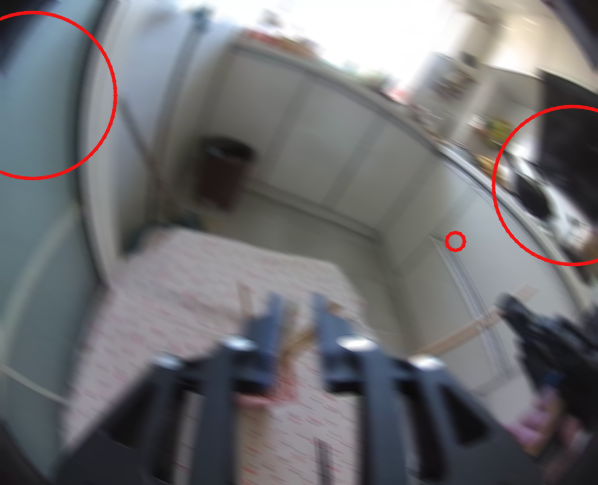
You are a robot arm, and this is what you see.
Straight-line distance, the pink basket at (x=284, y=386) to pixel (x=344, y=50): 69.7 inches.
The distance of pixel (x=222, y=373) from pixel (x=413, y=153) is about 51.5 inches.
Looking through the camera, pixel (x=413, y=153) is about 42.2 inches away.
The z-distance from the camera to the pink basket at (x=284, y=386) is 11.4 inches.
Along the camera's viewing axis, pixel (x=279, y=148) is 42.3 inches out.
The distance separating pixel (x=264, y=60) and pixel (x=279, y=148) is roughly 18.0 inches.
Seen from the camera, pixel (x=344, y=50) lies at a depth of 44.5 inches.
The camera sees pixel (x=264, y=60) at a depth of 30.7 inches.
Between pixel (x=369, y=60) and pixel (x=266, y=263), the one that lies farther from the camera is pixel (x=369, y=60).
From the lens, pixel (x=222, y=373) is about 2.4 inches away.
